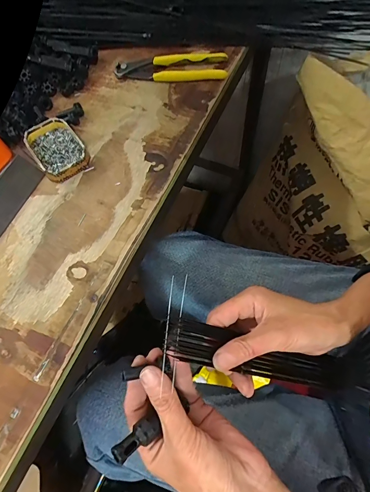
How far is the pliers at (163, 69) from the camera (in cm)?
44.6
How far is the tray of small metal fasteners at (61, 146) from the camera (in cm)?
39.9
